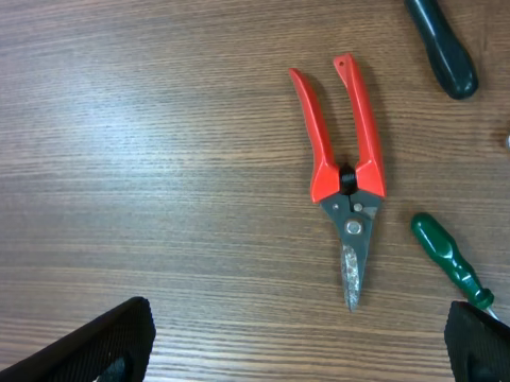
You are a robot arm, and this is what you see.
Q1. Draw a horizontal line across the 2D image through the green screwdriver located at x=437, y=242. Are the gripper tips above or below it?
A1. below

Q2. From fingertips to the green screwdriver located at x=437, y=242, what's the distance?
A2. 15.3 cm

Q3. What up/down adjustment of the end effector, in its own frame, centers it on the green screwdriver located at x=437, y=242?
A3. 5.1 cm down

